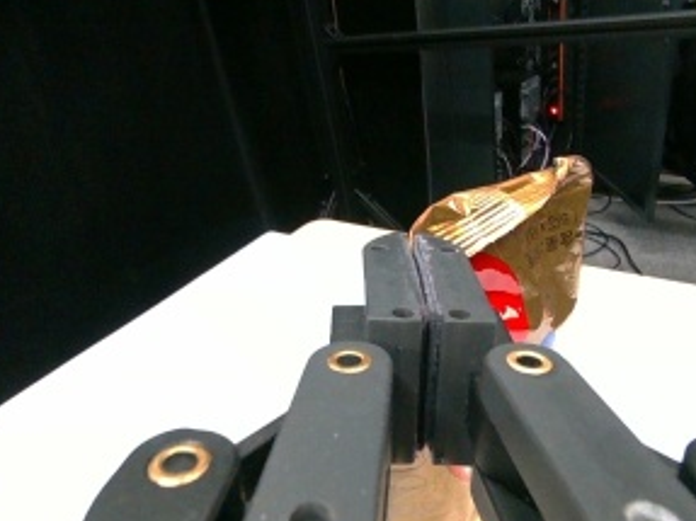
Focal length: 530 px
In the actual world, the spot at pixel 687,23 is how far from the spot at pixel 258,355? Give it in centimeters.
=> 86.5
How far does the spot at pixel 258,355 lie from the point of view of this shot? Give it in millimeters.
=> 449
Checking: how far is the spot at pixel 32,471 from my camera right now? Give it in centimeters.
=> 38.8
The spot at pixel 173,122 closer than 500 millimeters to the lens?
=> No
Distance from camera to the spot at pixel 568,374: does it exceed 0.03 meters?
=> Yes
